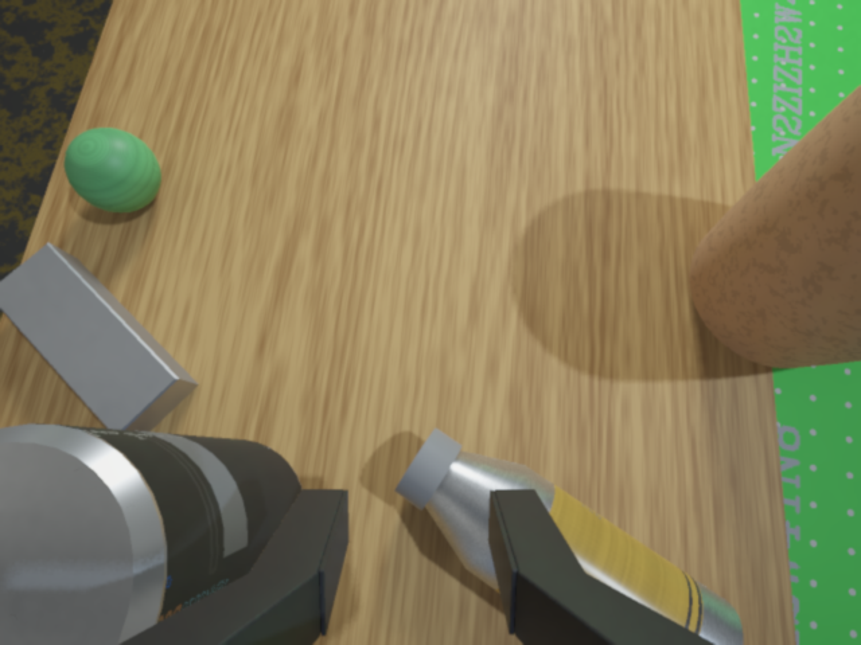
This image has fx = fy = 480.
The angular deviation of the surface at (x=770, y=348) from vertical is 5 deg.
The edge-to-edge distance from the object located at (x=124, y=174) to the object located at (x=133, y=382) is 2.6 cm.
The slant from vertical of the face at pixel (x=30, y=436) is 46 deg.
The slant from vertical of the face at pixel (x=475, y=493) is 67 deg.
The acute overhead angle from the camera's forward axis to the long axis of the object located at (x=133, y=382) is 46 deg.
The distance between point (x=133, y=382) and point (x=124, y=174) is 9.7 cm.
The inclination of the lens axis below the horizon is 75 deg.
